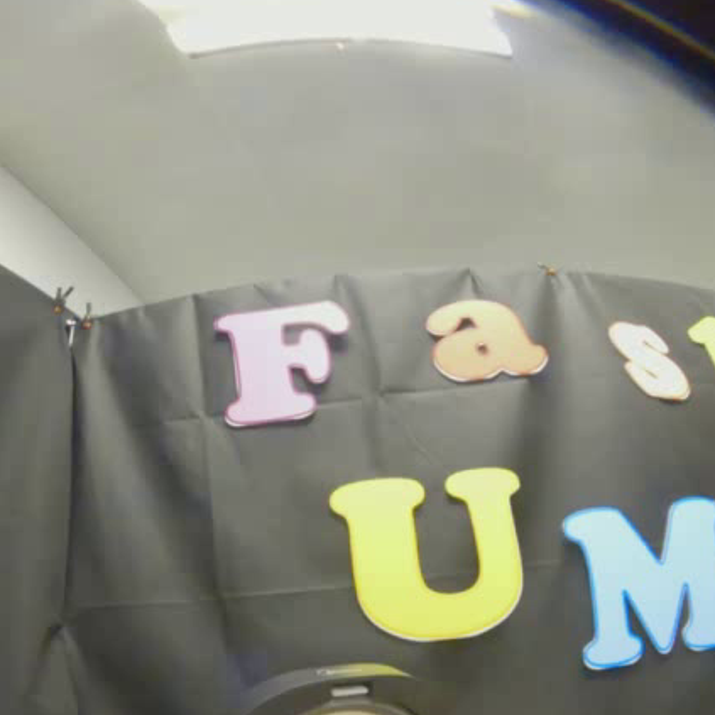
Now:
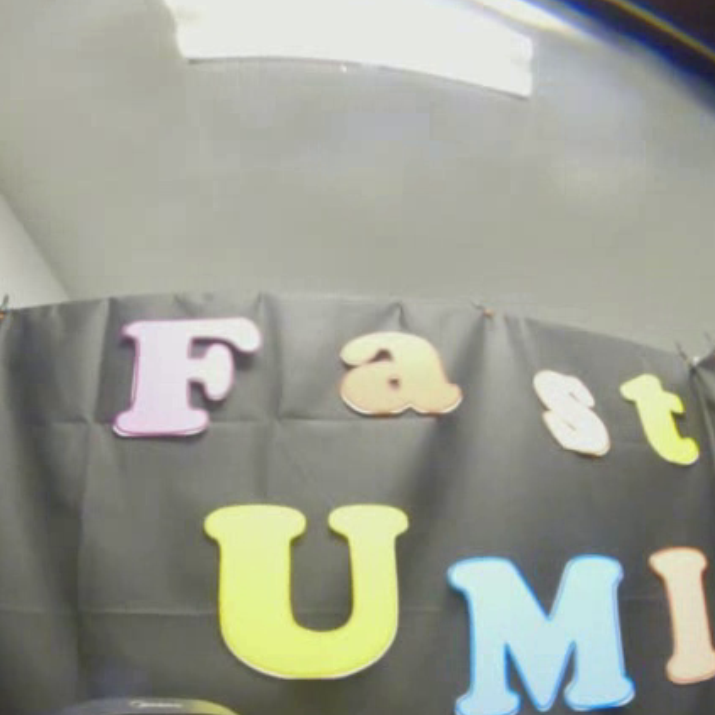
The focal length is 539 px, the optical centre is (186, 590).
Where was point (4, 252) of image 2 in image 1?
[73, 264]
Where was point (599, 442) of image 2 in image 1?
[679, 386]
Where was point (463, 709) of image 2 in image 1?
[591, 657]
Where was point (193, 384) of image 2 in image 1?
[294, 370]
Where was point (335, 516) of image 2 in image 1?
[451, 482]
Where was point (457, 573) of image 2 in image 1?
[571, 526]
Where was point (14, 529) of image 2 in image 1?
[147, 526]
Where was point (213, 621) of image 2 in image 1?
[350, 593]
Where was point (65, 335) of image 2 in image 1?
[157, 336]
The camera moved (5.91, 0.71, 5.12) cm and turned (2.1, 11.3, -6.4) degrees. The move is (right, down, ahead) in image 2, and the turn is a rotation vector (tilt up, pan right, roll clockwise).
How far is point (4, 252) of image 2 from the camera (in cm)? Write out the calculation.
In image 1: (73, 264)
Lens distortion: too large to triangulate
Depth by eye ≈ 216.9 cm
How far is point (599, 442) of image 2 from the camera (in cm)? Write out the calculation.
In image 1: (679, 386)
Lens distortion: too large to triangulate
Depth by eye ≈ 90.5 cm
